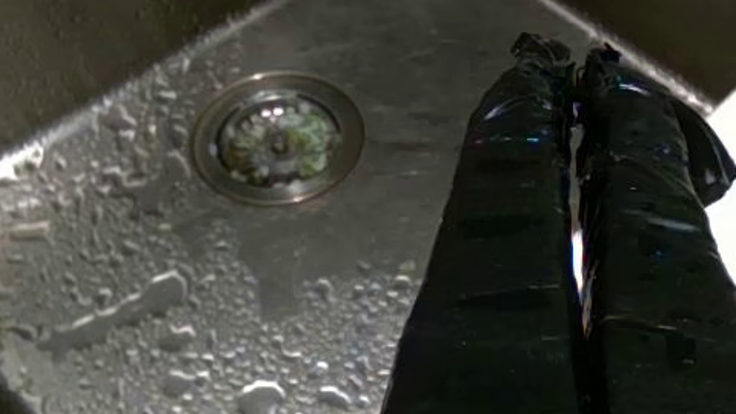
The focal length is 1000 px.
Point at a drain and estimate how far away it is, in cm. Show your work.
Location: (277, 134)
Endpoints: (192, 138), (363, 138)
Span in the image = 363 - 192 = 171 px
Physical span: about 11.4 cm
Distance = focal length * physical span / span in the image = 1000 * 11.4 / 171 = 66.7 cm
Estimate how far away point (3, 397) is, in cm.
54.6
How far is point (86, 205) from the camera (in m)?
0.632
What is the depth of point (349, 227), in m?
0.635
